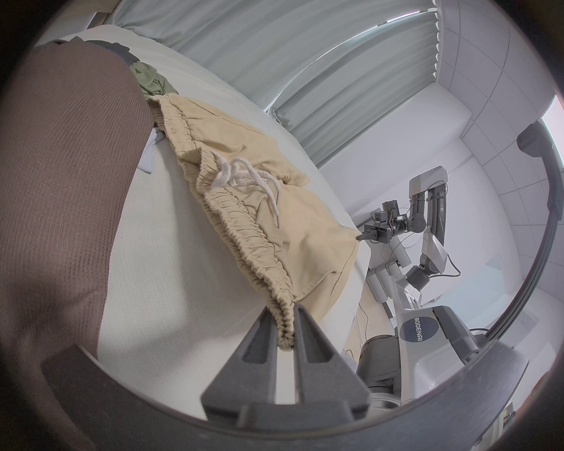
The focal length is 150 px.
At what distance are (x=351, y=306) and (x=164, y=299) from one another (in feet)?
1.182

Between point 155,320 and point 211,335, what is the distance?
1.62 inches

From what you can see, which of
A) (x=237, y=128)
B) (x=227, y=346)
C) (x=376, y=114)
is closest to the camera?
(x=227, y=346)

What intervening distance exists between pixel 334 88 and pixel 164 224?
1.812 meters

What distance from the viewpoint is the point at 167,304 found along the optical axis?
79mm

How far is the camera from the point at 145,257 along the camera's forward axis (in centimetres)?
8.3

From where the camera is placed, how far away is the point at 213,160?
0.416 feet

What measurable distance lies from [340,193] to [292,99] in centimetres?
146.0

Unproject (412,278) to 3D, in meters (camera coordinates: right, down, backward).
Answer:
(0.458, 0.185, -0.412)

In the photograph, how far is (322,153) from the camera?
2.030m

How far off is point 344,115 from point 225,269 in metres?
2.121

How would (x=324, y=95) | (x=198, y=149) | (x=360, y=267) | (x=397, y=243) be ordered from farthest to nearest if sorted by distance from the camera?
(x=397, y=243), (x=324, y=95), (x=360, y=267), (x=198, y=149)

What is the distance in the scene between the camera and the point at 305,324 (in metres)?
0.069

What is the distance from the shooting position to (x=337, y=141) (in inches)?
74.89

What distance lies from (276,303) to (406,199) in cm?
286.7

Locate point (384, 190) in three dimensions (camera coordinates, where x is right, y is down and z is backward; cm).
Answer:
(165.2, -55.8, -213.5)

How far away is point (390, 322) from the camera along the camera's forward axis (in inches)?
79.64

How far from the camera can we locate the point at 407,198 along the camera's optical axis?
2.025 m

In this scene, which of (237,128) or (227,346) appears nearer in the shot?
(227,346)

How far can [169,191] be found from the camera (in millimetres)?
125

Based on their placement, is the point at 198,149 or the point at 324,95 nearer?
the point at 198,149

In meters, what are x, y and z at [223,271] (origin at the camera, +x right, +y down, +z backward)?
(-0.052, 0.042, -0.129)
